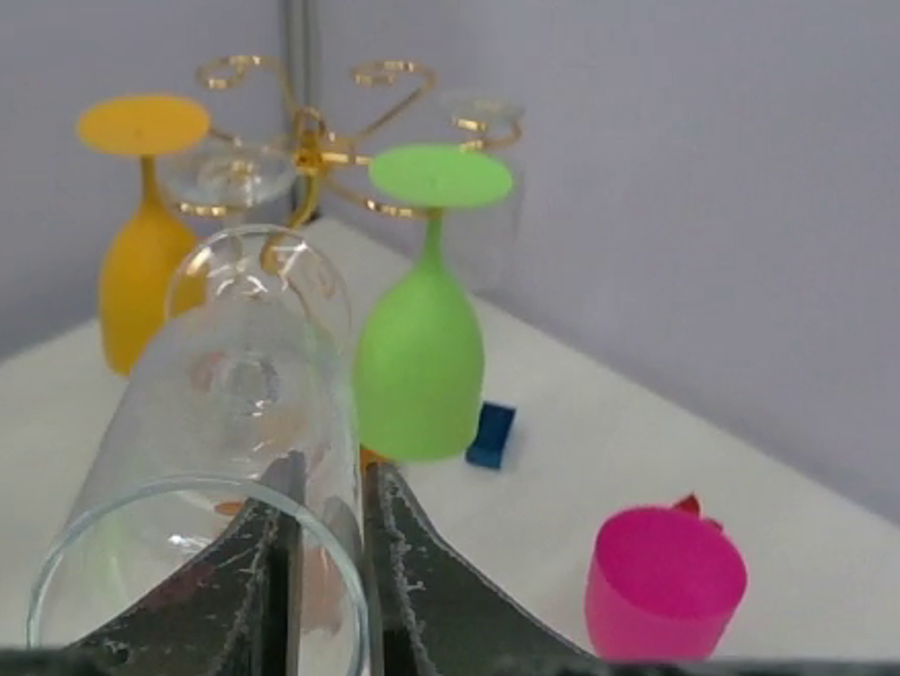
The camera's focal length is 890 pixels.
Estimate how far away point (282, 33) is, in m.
1.025
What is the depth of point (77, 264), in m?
0.971
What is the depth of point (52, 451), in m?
0.786
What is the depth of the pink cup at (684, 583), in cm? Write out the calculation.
Actual span ≈ 8.9 cm
Endpoints: (588, 583), (746, 583)
Span in the image = 746 − 588 = 158 px
Depth = focal length × actual span ÷ span in the image = 890 × 8.9 ÷ 158 = 50.1 cm
